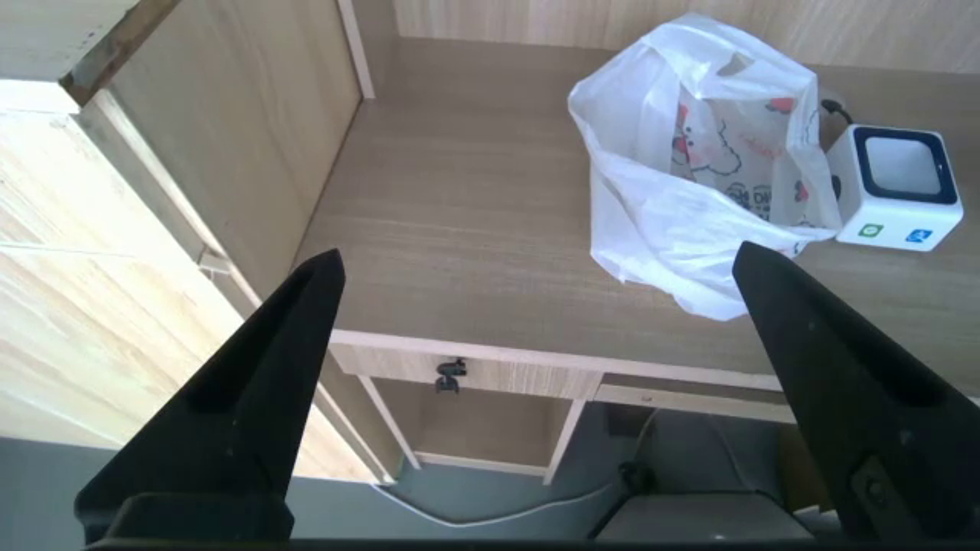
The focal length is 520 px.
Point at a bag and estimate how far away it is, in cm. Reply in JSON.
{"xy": [695, 114], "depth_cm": 59.0}
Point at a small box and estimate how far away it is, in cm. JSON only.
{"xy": [899, 204], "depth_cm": 46.4}
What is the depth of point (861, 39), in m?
0.631
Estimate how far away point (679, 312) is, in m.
0.463
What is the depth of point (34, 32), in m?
0.261
